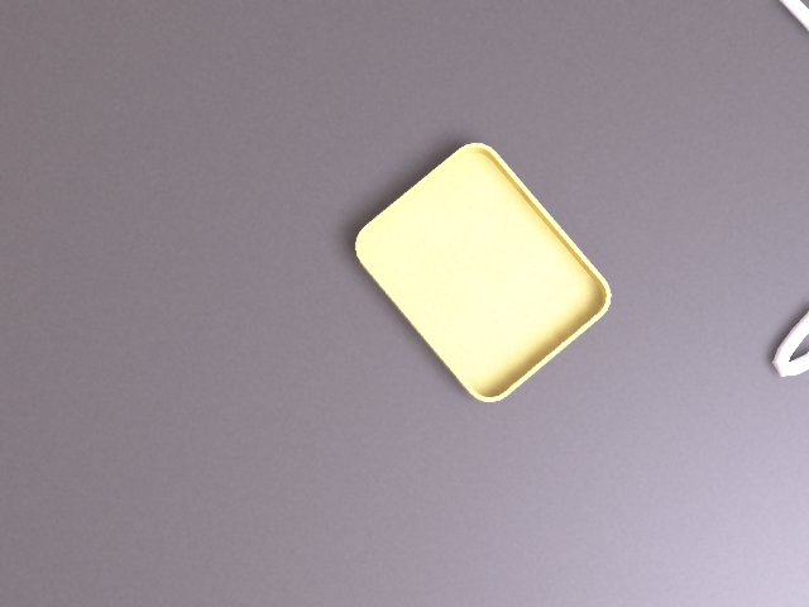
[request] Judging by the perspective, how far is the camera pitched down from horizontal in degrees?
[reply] 84
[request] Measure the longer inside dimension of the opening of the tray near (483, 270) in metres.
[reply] 0.095
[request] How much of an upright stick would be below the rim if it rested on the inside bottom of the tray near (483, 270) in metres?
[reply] 0.011
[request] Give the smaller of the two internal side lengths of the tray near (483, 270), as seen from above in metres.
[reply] 0.075
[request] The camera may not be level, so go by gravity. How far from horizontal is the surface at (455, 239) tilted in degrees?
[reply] 0
